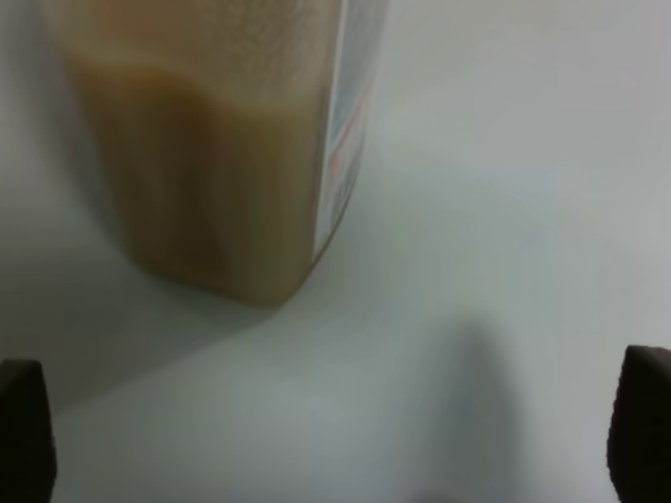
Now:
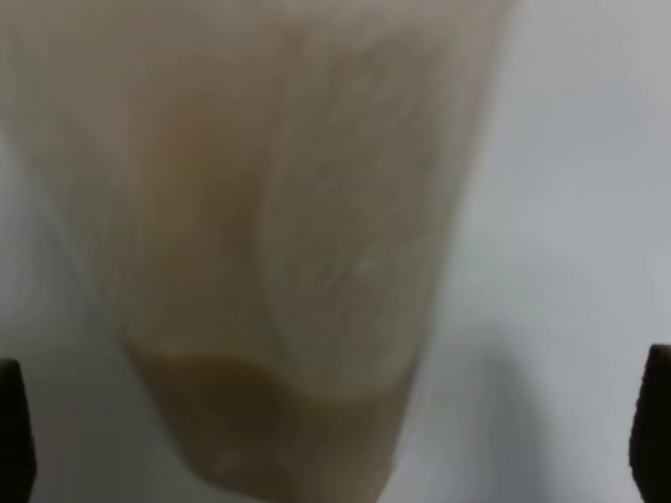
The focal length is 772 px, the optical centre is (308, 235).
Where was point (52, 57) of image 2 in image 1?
out of view
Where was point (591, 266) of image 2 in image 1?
[519, 111]
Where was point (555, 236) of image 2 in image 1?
[489, 82]
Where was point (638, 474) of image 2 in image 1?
on the gripper
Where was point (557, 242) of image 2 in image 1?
[489, 88]
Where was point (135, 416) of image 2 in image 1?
[81, 210]
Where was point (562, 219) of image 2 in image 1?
[497, 68]
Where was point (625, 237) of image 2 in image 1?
[553, 87]
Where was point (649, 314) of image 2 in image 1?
[566, 154]
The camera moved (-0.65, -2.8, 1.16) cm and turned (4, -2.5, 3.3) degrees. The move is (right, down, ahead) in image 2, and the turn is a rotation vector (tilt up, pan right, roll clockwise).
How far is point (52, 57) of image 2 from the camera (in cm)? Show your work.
Same point in image 1: out of view, so can't triangulate
Depth ≈ 21.6 cm
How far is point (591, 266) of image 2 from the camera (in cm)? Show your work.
Same point in image 1: (519, 111)
Lens distortion: small
Corrected for the turn = (519, 111) rotated by (-4, 2.5, -3.3) degrees = (547, 152)
Disparity in y = 152 − 266 = -114 px
Pixels from centre = 152 − 235 = -83 px
Depth = (focal length × move down − pixels from centre × move ahead) / disparity = (772 × (-2.8) − (-83) × 1.16) / (-114) = (-2161.6 − (-96.28)) / (-114) = -2065.32 / (-114) = 18.1 cm
